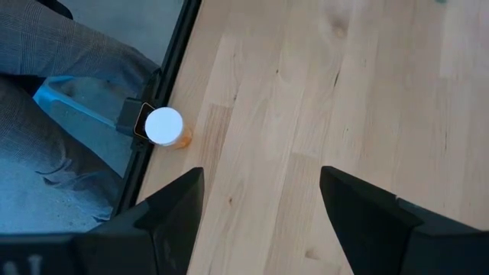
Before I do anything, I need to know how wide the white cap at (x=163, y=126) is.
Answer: 5 cm
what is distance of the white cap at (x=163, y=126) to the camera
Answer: 29 cm
